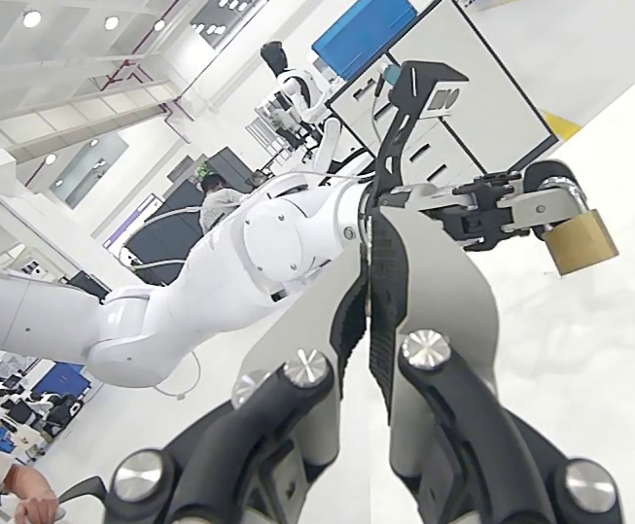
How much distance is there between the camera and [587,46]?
2.786 meters

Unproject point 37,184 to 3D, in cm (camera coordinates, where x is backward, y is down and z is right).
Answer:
(-643.4, -109.5, -387.9)

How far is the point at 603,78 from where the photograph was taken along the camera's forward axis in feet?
7.701

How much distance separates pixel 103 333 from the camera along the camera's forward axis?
540 millimetres

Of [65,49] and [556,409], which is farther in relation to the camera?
[65,49]

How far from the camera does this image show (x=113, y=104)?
643.1 cm

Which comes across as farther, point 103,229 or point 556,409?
point 103,229

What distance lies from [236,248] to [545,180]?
276mm

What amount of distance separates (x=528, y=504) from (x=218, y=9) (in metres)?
7.226

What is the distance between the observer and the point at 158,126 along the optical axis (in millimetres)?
6339

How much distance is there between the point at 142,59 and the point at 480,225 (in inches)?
283.16

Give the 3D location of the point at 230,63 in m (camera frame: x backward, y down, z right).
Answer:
(-6.188, -2.720, -1.145)

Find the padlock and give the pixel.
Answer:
(581, 240)

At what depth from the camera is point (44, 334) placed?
1.699ft

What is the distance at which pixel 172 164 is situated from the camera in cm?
643.6

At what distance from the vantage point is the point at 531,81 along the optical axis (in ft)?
10.330

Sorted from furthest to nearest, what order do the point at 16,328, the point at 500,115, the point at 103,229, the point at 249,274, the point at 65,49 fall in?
the point at 103,229 → the point at 65,49 → the point at 500,115 → the point at 16,328 → the point at 249,274

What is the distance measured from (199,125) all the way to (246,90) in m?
0.811
